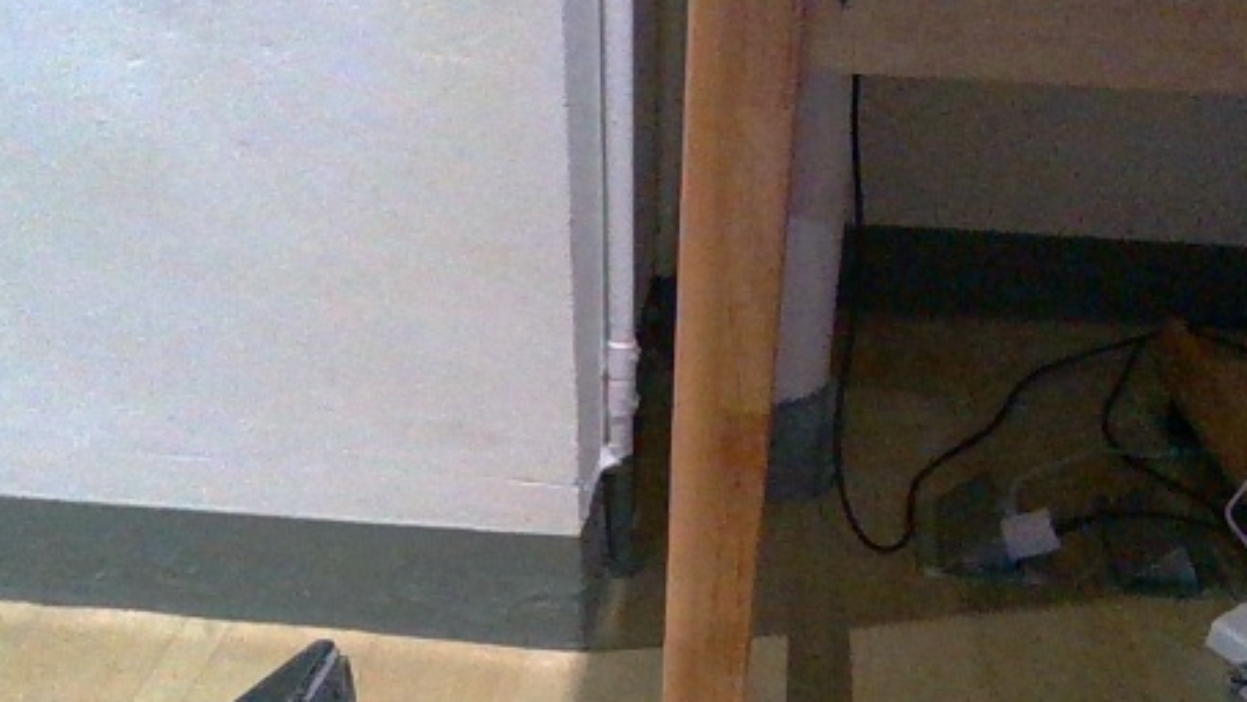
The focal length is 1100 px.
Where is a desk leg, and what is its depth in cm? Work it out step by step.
Position in the image: (733, 393)
Endpoints: (676, 390), (775, 394)
Span in pixels = sqrt((775 - 676)**2 + (394 - 390)**2) = 99 px
True span ~ 3.5 cm
Distance = focal length * true span / span in pixels = 1100 * 3.5 / 99 = 38.9 cm
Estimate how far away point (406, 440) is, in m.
0.775
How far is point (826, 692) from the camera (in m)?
0.847
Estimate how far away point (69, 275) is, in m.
0.716
